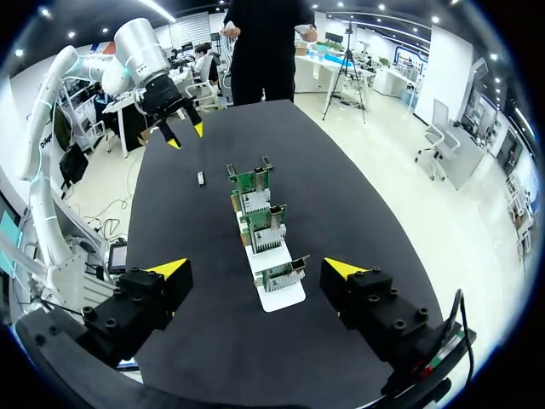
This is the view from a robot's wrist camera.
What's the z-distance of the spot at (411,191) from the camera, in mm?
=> 1372 millimetres.
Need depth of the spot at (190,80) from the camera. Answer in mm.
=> 1867 millimetres.
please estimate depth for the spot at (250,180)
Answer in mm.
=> 284 millimetres.
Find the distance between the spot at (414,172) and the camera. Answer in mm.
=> 1529 millimetres.
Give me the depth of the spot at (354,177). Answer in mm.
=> 453 millimetres.
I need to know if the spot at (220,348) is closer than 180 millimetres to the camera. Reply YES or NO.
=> NO.
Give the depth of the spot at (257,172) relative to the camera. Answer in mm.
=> 273 millimetres.
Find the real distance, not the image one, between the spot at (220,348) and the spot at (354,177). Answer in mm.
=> 515 millimetres.
